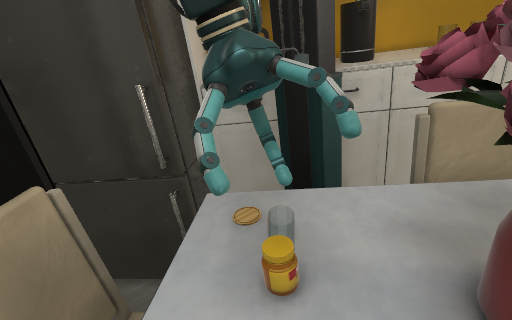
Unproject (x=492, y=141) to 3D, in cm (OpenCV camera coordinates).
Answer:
(68.8, -5.4, 80.0)

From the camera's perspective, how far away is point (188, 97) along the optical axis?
1336 millimetres

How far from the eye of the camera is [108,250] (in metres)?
1.48

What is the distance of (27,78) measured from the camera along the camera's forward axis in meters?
1.10

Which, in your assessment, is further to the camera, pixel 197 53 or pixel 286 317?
pixel 197 53

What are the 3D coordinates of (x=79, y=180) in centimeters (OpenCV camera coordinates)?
(-83.0, 9.6, 129.2)

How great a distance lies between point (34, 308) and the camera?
1.909ft

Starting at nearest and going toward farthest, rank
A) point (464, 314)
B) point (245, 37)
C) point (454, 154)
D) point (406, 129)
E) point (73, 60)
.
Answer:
point (245, 37), point (464, 314), point (454, 154), point (73, 60), point (406, 129)

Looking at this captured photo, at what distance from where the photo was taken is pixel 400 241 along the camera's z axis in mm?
599

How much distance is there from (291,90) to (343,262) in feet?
2.03

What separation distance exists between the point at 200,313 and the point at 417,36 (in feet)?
5.38

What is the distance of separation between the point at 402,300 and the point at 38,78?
1.40m

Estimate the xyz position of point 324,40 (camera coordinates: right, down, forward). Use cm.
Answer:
(21.0, -36.6, 84.2)

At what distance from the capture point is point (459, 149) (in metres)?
0.82

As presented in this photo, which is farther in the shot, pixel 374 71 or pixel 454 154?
pixel 374 71

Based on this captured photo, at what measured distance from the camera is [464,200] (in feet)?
2.28

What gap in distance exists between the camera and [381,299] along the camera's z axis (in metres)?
0.48

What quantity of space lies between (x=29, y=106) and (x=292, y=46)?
110.7 centimetres

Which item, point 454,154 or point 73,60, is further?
point 73,60

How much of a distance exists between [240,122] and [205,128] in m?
1.11

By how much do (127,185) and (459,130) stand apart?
4.235 ft

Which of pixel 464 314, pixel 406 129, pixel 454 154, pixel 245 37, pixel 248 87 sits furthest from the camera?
pixel 406 129

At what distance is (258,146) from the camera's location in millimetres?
1406
